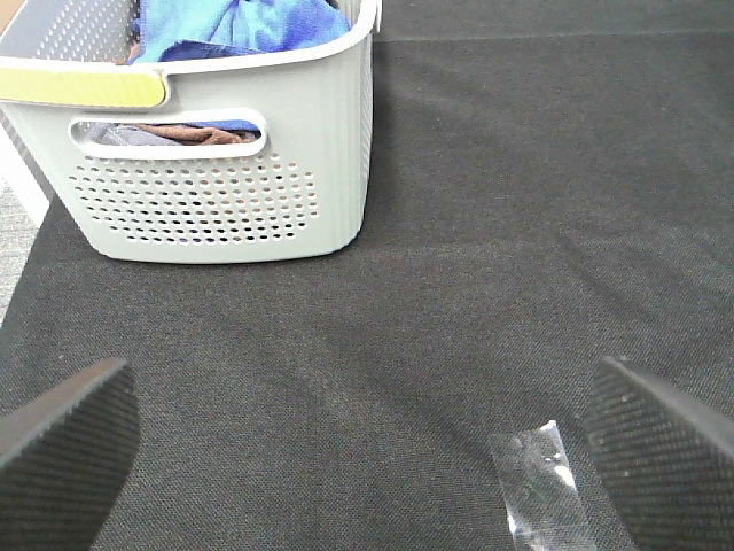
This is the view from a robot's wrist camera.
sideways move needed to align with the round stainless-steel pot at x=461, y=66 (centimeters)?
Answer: I can't spot any round stainless-steel pot.
Ignoring left-right and up-down, how far ahead of the fingers along the tool axis is the grey perforated basket at x=228, y=195 (centimeters)?
Answer: 28.8 cm more.
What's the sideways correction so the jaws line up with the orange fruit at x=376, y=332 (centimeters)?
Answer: I can't tell, because I don't see any orange fruit.
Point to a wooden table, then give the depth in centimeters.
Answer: I can't see the wooden table here.
